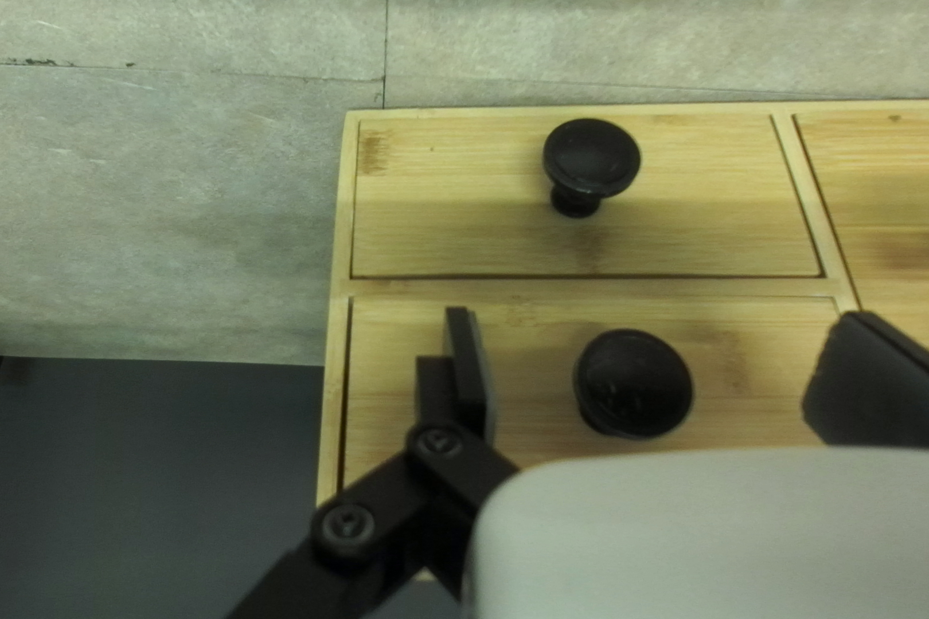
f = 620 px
closest between the black knob and the closed drawer:
black knob
